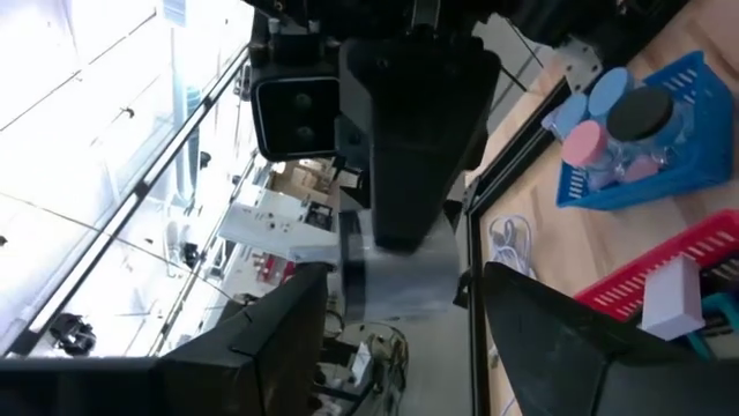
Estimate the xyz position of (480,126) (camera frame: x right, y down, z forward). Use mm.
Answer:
(37, -29, 129)

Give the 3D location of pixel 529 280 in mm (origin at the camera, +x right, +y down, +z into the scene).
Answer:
(38, 17, 90)

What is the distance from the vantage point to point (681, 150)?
302 millimetres

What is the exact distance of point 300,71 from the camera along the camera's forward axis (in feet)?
0.57

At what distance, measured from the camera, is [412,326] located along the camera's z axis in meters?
3.17

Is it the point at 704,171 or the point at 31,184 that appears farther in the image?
the point at 31,184

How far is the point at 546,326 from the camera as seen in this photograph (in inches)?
2.88

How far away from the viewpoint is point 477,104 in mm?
130

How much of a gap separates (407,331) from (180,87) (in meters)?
3.60

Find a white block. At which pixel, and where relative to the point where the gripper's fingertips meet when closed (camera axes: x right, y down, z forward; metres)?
(672, 294), offset (0.202, 0.039, 0.153)

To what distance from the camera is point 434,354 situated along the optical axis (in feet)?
8.55

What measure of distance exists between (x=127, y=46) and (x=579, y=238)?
14.563ft

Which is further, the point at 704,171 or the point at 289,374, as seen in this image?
the point at 704,171

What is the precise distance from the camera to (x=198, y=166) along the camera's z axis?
182.82 inches

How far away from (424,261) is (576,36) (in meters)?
0.50

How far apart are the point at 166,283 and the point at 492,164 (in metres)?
4.75

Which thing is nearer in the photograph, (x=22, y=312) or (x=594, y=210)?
(x=594, y=210)

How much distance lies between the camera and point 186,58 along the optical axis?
164.96 inches
